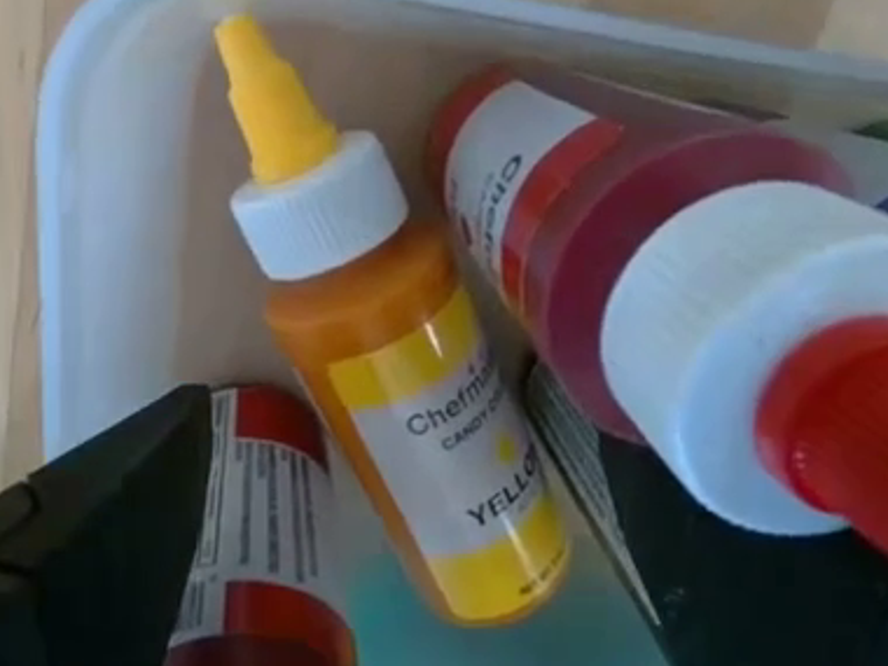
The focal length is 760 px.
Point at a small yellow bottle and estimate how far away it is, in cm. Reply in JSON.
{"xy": [370, 311], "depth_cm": 11.2}
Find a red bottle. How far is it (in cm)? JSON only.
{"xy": [571, 157], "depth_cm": 8.7}
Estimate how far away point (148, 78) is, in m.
0.131
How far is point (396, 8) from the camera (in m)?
0.128
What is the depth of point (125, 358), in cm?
15.2
